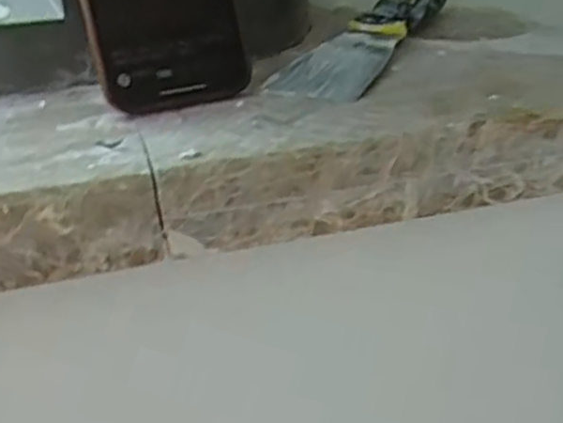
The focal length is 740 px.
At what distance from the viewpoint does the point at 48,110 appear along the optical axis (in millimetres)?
324

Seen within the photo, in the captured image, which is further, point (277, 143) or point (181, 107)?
point (181, 107)

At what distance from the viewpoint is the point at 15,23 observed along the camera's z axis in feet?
1.124

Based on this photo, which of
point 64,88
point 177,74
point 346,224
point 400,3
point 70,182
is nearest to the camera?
point 70,182

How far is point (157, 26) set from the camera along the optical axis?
0.311 meters

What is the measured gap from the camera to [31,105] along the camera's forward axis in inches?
12.98

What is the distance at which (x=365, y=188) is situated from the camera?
10.88 inches

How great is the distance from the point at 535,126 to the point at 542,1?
78.2 centimetres

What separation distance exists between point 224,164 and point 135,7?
94 mm

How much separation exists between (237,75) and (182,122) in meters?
0.039

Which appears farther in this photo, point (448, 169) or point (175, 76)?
point (175, 76)

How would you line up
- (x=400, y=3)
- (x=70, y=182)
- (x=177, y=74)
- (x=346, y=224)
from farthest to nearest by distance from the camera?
(x=400, y=3)
(x=177, y=74)
(x=346, y=224)
(x=70, y=182)

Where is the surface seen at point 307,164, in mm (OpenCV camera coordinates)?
(9, -17, 266)

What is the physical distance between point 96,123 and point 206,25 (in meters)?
0.063

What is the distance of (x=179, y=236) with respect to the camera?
263 millimetres

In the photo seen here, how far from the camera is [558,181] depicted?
29.9 centimetres

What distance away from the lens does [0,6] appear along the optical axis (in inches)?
13.88

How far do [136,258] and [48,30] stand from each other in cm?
14.6

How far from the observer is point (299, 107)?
307 mm

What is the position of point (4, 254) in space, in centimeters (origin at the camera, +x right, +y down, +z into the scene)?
(-9.3, 1.4, 24.9)

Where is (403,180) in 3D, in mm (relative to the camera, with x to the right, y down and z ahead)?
(46, -12, 279)
